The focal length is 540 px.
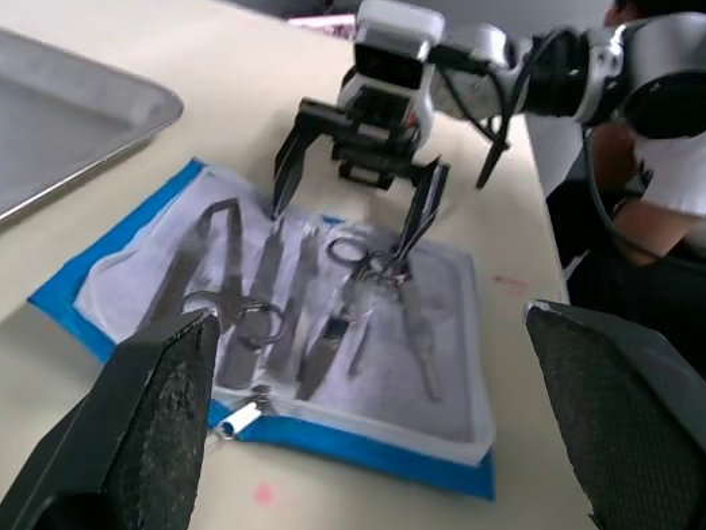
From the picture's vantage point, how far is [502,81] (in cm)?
33.4

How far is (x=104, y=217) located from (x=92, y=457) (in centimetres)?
24.0

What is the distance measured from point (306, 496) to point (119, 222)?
0.151 metres

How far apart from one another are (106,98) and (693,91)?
15.35 inches

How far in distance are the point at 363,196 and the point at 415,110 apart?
65 millimetres

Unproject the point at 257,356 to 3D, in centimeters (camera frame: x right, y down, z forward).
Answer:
(-3.9, 3.7, 21.4)

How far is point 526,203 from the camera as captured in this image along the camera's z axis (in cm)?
43.9

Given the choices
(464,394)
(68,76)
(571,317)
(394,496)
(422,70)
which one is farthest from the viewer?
(68,76)

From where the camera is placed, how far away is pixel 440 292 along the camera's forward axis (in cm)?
29.1

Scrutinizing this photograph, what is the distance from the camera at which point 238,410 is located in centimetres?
19.2

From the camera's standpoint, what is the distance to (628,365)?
72 millimetres

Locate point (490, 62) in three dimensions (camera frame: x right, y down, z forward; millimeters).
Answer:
(83, -122, 326)

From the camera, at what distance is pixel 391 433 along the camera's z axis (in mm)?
205

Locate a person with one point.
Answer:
[689,161]

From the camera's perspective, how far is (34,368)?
0.187m

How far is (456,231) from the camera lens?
35.8cm

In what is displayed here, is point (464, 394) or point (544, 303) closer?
point (544, 303)

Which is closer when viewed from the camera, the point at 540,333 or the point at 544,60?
the point at 540,333
